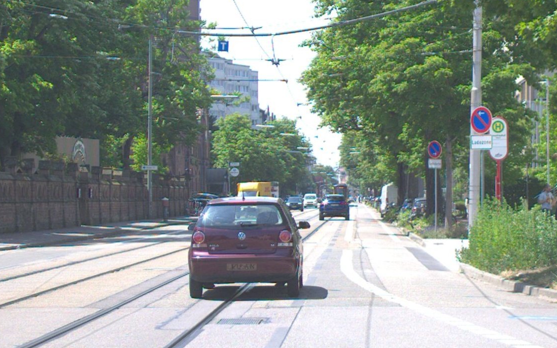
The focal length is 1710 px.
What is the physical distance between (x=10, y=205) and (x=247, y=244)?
37.8m

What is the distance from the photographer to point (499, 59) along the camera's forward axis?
64.6m

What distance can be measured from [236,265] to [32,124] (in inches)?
2167

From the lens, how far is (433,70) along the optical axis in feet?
190

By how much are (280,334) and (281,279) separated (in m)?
5.14

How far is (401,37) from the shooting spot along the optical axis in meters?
60.4

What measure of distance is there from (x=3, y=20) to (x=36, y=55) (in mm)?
5873

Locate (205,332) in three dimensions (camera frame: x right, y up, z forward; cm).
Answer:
(-83, -180, 1951)

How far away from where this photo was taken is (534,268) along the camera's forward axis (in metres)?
31.3

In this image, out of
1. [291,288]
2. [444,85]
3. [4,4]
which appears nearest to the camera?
[291,288]

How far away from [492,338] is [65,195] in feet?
180

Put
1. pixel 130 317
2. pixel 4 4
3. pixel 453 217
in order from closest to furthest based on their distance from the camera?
1. pixel 130 317
2. pixel 4 4
3. pixel 453 217

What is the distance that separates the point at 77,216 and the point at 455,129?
20154 millimetres

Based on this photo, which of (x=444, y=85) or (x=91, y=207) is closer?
(x=444, y=85)

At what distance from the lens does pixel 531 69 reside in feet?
192

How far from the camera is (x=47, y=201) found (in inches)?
2683

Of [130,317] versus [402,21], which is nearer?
[130,317]

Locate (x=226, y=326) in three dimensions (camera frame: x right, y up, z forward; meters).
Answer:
(-0.62, -1.83, 20.52)

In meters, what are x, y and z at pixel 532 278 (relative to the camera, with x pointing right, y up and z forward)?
(4.42, -1.81, 29.70)

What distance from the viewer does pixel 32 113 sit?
69829 mm

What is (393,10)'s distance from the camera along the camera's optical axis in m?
64.4

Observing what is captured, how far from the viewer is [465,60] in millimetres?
61152
